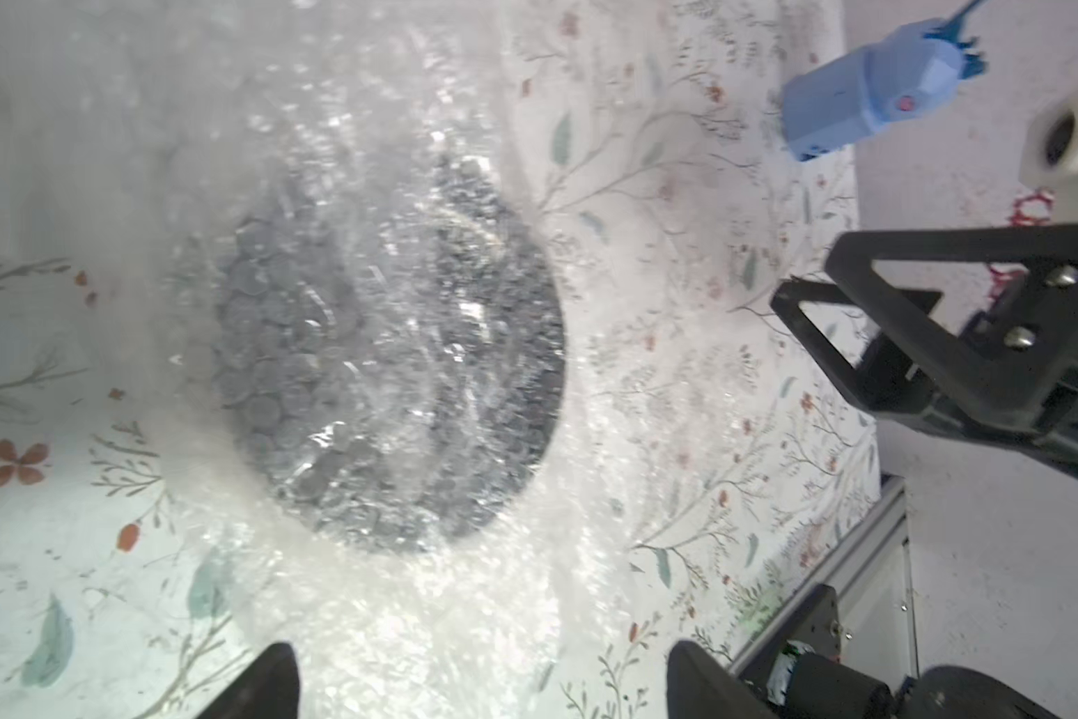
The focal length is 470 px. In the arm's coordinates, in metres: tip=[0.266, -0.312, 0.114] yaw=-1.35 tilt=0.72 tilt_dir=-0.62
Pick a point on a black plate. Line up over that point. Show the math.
Black plate: at (388, 361)
Going straight down, the gripper lands at: (349, 535)
Gap right in the image ≈ 0.015 m
Gap up in the image ≈ 0.064 m
Image right, in the arm's axes = (cos(yaw), sin(yaw)) = (cos(-1.35), sin(-1.35)) = (0.219, -0.976)
Image up, in the arm's axes = (-sin(yaw), cos(yaw)) = (0.976, 0.219)
Move = gap right × image right + gap up × image up = 0.015 × (0.219, -0.976) + 0.064 × (0.976, 0.219) = (0.066, -0.001) m
Goal = tip + move = (0.266, -0.312) + (0.066, -0.001) = (0.332, -0.313) m
Distance to move = √(0.066² + (-0.001)²) = 0.066 m
Lined up before the move (within 0.02 m)? 0.066 ≥ 0.02, so no
